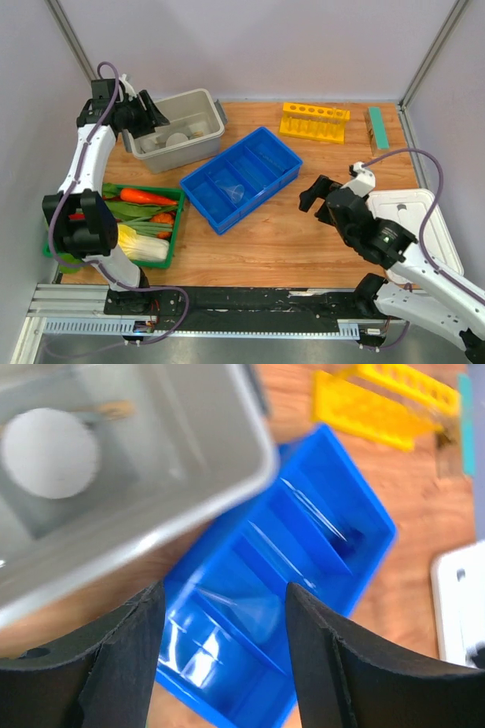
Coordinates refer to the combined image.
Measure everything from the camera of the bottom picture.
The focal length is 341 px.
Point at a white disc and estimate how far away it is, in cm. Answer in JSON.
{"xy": [49, 451], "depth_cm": 33.8}
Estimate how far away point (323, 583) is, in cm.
49.6
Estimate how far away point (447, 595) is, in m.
0.669
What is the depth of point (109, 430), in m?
0.373
